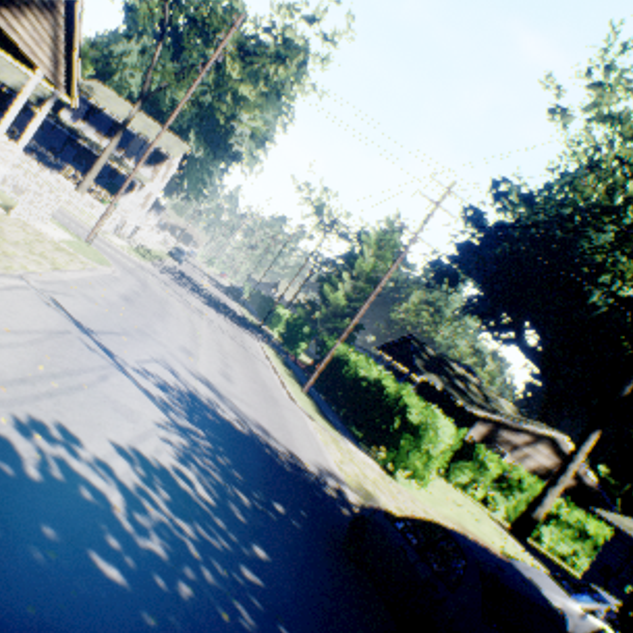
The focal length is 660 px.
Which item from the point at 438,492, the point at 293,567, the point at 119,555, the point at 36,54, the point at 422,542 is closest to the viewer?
the point at 119,555

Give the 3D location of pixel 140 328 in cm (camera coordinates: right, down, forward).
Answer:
(-495, 34, 1798)

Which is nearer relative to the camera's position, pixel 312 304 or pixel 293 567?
pixel 293 567

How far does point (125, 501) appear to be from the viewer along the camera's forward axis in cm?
731

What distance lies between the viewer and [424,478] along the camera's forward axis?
2539 centimetres

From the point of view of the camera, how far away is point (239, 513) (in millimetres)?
9729

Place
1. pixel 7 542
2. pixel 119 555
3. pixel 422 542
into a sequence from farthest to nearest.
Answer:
pixel 422 542 → pixel 119 555 → pixel 7 542

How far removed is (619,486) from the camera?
63.4 meters

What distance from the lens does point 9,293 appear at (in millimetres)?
11724

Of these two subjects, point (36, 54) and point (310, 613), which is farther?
point (36, 54)

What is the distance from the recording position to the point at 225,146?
78.0 m

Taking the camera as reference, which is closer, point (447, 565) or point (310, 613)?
point (310, 613)

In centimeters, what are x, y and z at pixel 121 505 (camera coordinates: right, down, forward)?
(-216, 208, 714)

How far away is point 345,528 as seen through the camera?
13.4 meters

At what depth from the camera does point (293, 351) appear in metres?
59.7

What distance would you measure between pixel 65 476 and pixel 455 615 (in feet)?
16.4

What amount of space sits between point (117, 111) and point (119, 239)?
18.8m

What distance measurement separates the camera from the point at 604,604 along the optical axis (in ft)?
58.7

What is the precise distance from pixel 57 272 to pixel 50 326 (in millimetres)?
5844

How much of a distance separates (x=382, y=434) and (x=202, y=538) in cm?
1986

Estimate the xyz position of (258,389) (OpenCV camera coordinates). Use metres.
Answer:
(-2.11, 2.48, 23.01)

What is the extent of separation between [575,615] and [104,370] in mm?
12970

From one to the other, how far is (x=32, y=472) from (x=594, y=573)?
35.7 metres
